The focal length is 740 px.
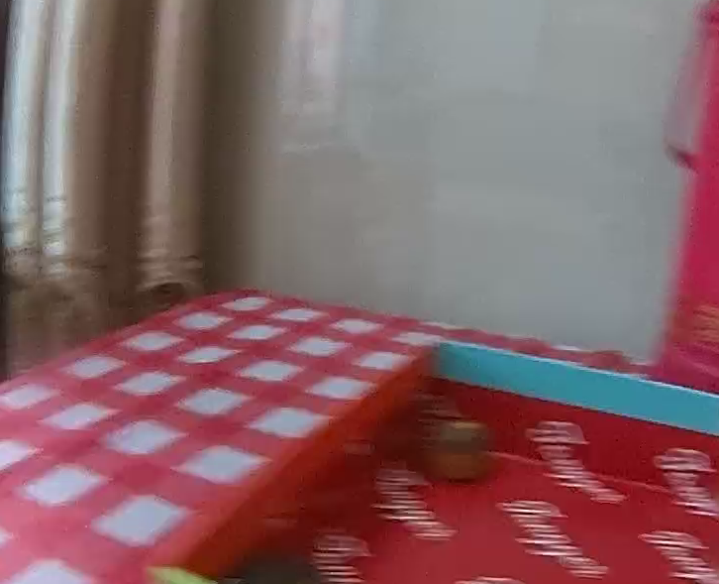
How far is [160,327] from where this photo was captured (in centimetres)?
57.0

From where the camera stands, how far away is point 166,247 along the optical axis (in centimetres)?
70.0

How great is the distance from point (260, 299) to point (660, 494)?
41.8 centimetres

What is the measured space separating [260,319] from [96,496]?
0.967 feet

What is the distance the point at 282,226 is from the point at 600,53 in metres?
0.339

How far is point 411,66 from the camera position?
2.106 ft

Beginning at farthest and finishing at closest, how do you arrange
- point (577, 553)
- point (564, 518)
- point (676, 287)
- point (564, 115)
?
point (564, 115)
point (676, 287)
point (564, 518)
point (577, 553)

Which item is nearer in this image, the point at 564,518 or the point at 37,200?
the point at 564,518

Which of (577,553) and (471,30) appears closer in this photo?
(577,553)

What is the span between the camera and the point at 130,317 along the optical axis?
70.5 cm

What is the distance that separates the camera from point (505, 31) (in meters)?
0.599

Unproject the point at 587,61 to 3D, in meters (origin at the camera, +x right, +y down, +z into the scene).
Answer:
(0.179, -0.195, 0.572)

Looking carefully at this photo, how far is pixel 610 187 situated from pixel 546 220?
6.2cm

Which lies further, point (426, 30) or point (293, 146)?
point (293, 146)

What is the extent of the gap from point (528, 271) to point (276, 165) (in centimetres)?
26.7

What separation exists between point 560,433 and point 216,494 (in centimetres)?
17.5

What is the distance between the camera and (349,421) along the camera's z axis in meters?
0.298

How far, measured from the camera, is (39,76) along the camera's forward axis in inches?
25.00

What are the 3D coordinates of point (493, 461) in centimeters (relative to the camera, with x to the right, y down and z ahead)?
(6.9, 8.7, 37.0)

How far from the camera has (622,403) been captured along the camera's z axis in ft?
1.148

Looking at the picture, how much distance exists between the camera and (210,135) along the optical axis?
2.453 feet

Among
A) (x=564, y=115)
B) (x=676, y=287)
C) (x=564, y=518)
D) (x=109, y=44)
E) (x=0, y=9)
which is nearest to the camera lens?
(x=564, y=518)

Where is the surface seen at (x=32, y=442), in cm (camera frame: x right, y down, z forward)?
(-18.3, 7.4, 37.3)
